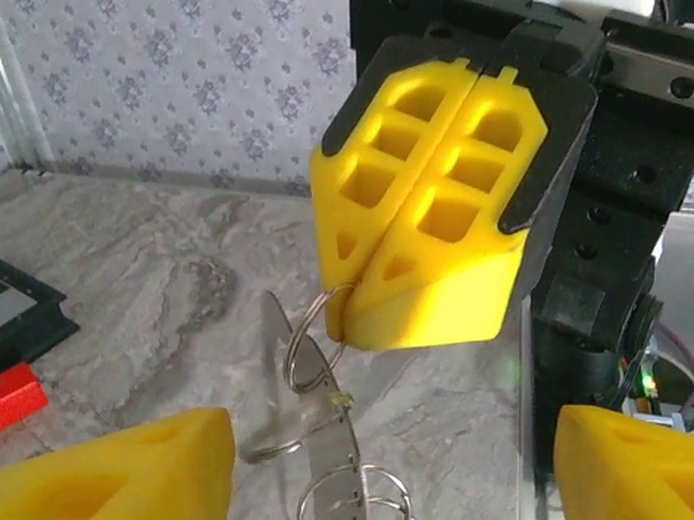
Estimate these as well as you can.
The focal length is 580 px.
### If you measured straight from the surface at 210,177 to the surface at 549,438 with a ruler, what would you get? Roughly is fine.
61 cm.

### Which sits in front relative to the camera, the surface at 471,309 or the surface at 210,177?
The surface at 471,309.

### Quick one: how much further out is the surface at 549,438 than the surface at 541,40? Roughly is fine.
31 cm.

### Which is nearer in depth, the surface at 458,31 or the surface at 565,345?
The surface at 458,31.

### How far from the camera would you say the surface at 316,166 is? Roughly is fine.
13 cm.

